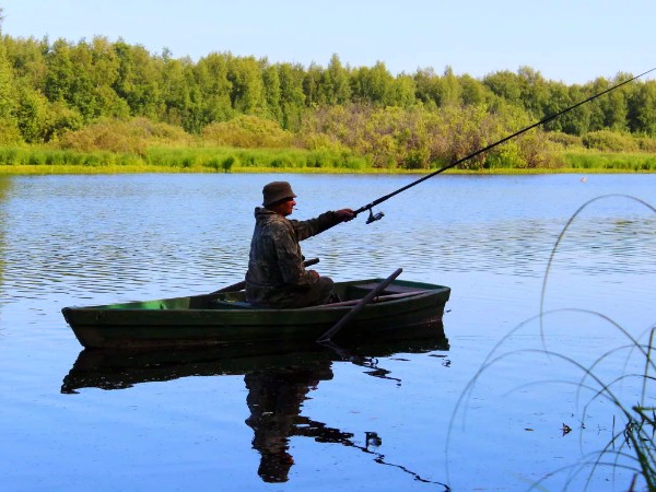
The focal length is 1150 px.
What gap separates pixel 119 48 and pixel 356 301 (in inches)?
2672

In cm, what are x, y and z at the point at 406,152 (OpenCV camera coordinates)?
(330, -395, 4887)

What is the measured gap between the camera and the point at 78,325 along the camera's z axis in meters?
8.61

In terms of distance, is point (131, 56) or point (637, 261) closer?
point (637, 261)

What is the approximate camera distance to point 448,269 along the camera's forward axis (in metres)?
15.0

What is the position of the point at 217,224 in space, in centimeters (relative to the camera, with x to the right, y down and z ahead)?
(-212, -41, 2203)

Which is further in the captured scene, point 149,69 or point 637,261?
point 149,69

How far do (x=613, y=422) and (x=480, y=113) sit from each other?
44.4 m

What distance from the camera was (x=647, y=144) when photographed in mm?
66680

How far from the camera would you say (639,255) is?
16.9 metres

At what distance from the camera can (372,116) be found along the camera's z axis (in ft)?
170

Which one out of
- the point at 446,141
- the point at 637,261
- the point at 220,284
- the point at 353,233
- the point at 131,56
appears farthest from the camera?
the point at 131,56

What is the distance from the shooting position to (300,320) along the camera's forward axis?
30.4ft

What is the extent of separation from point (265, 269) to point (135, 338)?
1167 millimetres

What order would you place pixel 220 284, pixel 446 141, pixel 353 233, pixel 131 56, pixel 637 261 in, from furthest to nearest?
pixel 131 56, pixel 446 141, pixel 353 233, pixel 637 261, pixel 220 284

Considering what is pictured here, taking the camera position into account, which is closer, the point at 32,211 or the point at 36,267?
the point at 36,267

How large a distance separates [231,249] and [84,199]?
1212 centimetres

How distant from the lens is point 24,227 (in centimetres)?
2071

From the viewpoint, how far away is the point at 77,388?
7.74 m

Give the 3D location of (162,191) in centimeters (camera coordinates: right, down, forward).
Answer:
(-464, -152, 3230)

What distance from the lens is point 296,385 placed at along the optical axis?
8.00 metres

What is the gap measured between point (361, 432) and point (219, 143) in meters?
48.6

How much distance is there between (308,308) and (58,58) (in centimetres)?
6028
